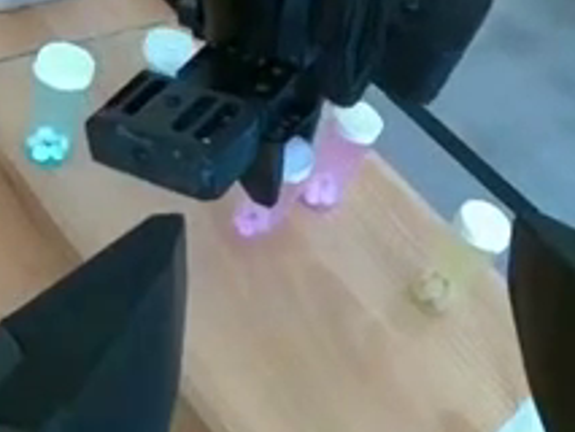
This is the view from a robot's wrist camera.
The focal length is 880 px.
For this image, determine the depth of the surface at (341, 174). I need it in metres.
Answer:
0.465
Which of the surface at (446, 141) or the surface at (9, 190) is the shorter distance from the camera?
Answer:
surface at (9, 190)
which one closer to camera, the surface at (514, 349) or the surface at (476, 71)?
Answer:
surface at (514, 349)
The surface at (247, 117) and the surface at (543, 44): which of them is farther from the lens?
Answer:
surface at (543, 44)
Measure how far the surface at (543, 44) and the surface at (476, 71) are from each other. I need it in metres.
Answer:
0.359
